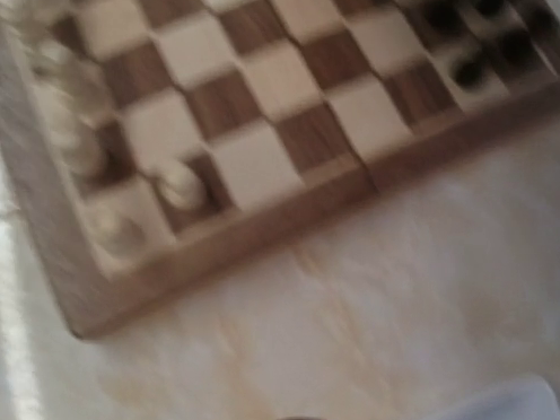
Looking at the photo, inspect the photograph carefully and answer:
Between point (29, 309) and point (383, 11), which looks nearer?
point (29, 309)

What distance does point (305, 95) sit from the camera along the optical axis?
259mm

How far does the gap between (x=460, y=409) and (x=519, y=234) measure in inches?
3.67

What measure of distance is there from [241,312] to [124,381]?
0.061m

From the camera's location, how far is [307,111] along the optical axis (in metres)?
0.257

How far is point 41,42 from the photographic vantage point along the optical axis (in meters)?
0.240

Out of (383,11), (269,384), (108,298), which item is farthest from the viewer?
(383,11)

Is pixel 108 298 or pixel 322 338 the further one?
pixel 322 338

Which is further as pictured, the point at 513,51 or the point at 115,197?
the point at 513,51

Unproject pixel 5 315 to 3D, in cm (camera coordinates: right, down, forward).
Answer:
(-12.7, 4.8, 24.8)

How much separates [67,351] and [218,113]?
12.7 cm

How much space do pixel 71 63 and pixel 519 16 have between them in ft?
0.734

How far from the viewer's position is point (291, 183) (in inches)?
9.77

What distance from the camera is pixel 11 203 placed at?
0.261 m

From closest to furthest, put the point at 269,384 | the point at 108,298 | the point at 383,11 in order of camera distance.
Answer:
1. the point at 108,298
2. the point at 269,384
3. the point at 383,11

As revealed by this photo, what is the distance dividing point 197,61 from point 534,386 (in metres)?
0.224

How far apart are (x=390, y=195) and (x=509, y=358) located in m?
0.101

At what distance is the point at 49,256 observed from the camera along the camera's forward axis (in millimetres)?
233

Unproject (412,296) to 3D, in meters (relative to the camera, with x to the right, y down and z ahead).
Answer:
(0.063, 0.041, 0.267)

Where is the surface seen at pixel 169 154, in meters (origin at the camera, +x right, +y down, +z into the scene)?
(-0.048, -0.024, 0.248)

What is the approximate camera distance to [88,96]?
0.797ft

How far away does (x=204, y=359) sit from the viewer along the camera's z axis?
252mm

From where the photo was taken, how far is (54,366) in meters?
0.245
